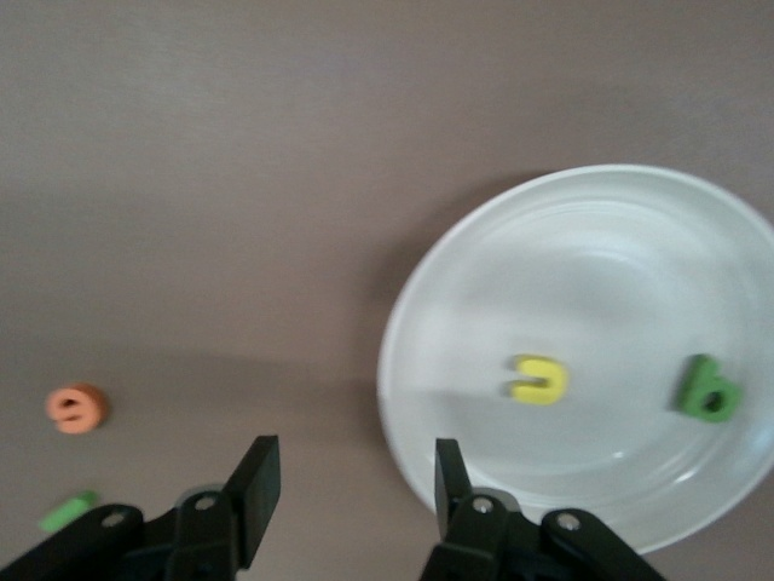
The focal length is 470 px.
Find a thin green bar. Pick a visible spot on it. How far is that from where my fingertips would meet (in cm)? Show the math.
Where the fingertips would meet: pixel (359, 463), depth ≈ 16.4 cm
Thin green bar: pixel (69, 510), depth ≈ 26.1 cm
Forward = object depth - fingertip depth = 26.1 - 16.4 = 9.7 cm
Right of the fingertips ≈ -17.0 cm
Down from the fingertips ≈ 6.3 cm
Straight-line distance = √(forward² + right² + down²) = √(9.7² + (-17.0)² + 6.3²) = 20.6 cm
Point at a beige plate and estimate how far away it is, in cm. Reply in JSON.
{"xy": [630, 242], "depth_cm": 22.1}
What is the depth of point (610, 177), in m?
0.202
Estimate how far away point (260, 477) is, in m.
0.137
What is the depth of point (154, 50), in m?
0.212
